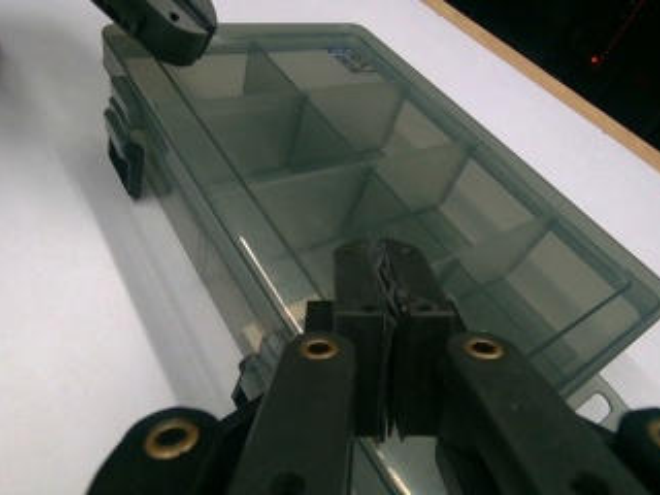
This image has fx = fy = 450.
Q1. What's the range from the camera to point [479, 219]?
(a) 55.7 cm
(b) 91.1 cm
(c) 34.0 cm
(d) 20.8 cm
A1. d

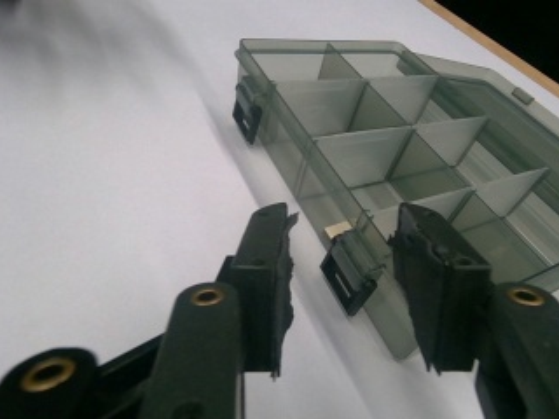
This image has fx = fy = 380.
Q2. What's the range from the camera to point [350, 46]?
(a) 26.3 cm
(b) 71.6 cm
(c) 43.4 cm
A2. a

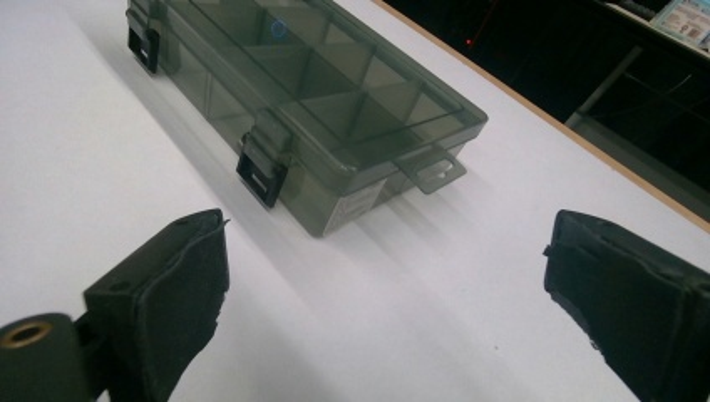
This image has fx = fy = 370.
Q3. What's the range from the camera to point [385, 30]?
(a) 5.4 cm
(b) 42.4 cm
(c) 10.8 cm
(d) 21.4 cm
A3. b

